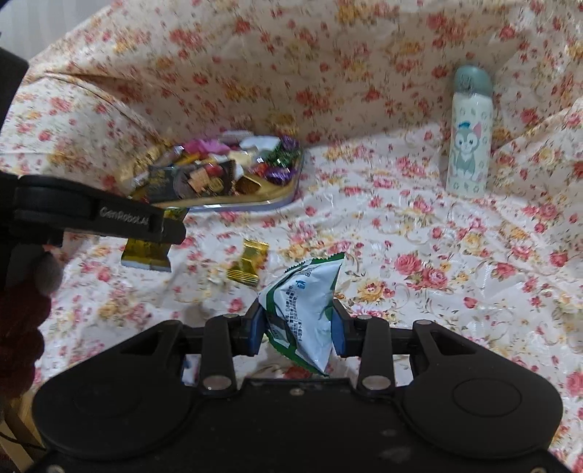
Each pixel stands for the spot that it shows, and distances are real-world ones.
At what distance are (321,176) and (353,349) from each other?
349mm

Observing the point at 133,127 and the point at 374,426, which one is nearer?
the point at 374,426

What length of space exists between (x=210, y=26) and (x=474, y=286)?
48.6cm

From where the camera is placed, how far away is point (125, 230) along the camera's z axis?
0.11 m

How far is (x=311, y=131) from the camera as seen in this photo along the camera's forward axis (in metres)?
0.47

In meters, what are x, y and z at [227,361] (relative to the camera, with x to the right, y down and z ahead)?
(-0.019, 0.032, 0.065)

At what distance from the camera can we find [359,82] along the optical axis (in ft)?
1.19

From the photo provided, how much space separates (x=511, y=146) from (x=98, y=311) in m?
0.61

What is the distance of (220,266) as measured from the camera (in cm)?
29.3

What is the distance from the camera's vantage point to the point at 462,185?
13.33 inches

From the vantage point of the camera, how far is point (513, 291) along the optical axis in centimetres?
20.9

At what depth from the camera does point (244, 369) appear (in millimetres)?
202

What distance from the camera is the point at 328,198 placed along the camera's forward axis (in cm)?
35.4

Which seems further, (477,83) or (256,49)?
(256,49)

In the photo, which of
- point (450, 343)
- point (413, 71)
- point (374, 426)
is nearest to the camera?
point (374, 426)

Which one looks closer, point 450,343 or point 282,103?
point 450,343

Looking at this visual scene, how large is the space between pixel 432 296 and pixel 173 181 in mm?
354

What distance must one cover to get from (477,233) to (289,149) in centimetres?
29.3

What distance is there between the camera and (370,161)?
0.45 metres

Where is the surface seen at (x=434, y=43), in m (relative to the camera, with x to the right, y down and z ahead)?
(0.189, -0.270, 0.271)

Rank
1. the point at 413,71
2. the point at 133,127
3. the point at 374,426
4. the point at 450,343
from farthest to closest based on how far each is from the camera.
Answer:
the point at 133,127 > the point at 413,71 > the point at 450,343 > the point at 374,426

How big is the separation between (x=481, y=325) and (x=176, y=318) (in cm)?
29.3

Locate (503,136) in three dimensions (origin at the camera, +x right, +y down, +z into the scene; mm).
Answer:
(322, -160, 317)
